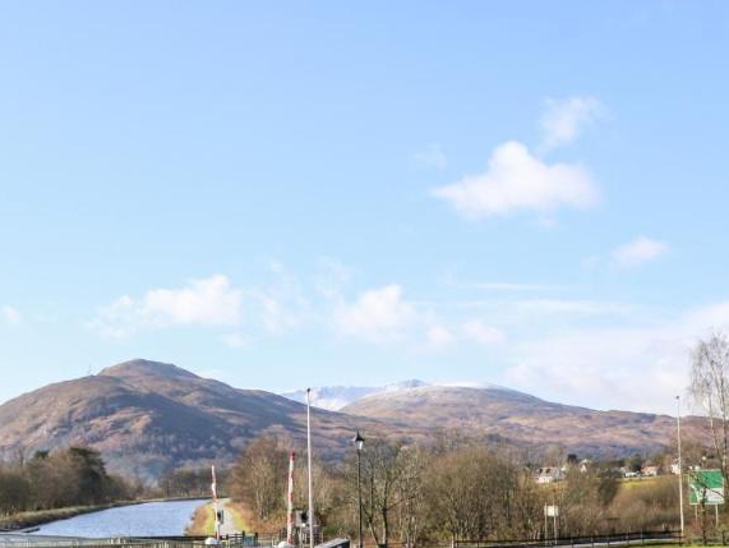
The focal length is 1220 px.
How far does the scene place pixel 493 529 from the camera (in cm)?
7833

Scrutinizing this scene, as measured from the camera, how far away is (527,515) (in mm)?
79336

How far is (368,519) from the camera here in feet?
245

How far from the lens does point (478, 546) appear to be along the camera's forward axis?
64.2 m

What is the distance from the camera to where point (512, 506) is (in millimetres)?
78969

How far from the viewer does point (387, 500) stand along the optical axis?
233ft

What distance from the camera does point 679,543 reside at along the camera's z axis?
7146 cm
